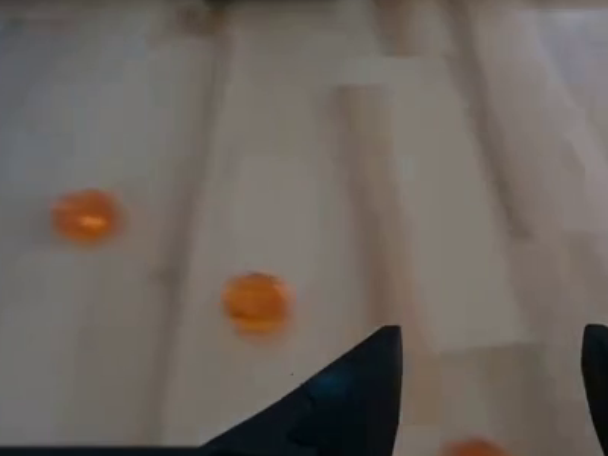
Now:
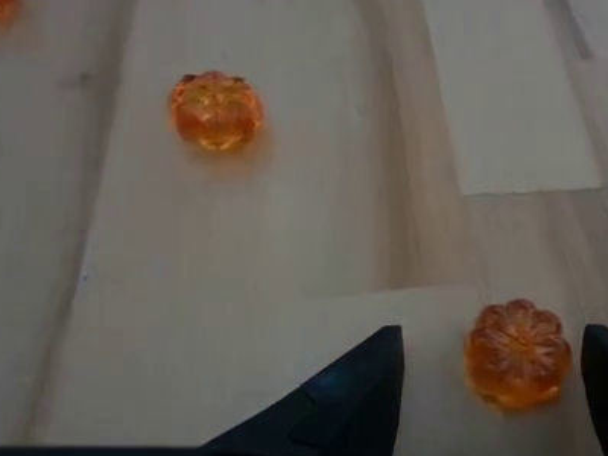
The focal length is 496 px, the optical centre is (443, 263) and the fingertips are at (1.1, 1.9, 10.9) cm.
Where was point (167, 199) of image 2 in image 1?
[220, 369]
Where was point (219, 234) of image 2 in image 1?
[257, 395]
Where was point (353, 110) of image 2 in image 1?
[354, 288]
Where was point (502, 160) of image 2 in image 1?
[461, 323]
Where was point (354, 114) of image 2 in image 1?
[355, 292]
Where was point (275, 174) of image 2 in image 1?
[298, 344]
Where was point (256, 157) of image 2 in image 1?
[284, 332]
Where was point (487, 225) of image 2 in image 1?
[451, 377]
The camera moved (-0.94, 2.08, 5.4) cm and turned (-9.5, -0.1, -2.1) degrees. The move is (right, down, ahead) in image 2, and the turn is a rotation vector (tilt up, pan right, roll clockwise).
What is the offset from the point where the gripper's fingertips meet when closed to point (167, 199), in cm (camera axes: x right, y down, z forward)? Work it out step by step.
In image 1: (220, 369)
Lens distortion: small
Corrected for the turn = (220, 369) rotated by (9.5, 0.1, 2.1) degrees = (223, 277)
Disparity in y = 277 - 199 = 78 px
Pixels from centre = 277 - 263 = 14 px
Depth = (focal length × move down - pixels from centre × move ahead) / disparity = (496 × 2.08 - 14 × 5.4) / 78 = (1031.68 - 75.6) / 78 = 956.08 / 78 = 12.3 cm
Right of the camera = (x - centre x) × depth / focal length = (167 - 443) × 12.3 / 496 = -6.8 cm
Down from the camera = (y - centre y) × depth / focal length = (199 - 263) × 12.3 / 496 = -1.6 cm
From the fingertips = (right, down, depth) - fingertips = (-6.8, -1.6, 12.3) - (1.1, 1.9, 10.9) = (-7.9, -3.5, 1.4) cm
Between the fingers? no
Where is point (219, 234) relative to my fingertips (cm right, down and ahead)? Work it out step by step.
In image 1: (257, 395)
Lens distortion: small
Corrected for the turn = (257, 395) rotated by (9.5, 0.1, 2.1) degrees = (260, 303)
Disparity in y = 303 - 234 = 69 px
Pixels from centre = 303 - 263 = 40 px
Depth = (focal length × move down - pixels from centre × move ahead) / disparity = (496 × 2.08 - 40 × 5.4) / 69 = (1031.68 - 216) / 69 = 815.68 / 69 = 11.8 cm
Right of the camera = (x - centre x) × depth / focal length = (219 - 443) × 11.8 / 496 = -5.3 cm
Down from the camera = (y - centre y) × depth / focal length = (234 - 263) × 11.8 / 496 = -0.7 cm
From the fingertips = (right, down, depth) - fingertips = (-5.3, -0.7, 11.8) - (1.1, 1.9, 10.9) = (-6.4, -2.6, 0.9) cm
Between the fingers? no
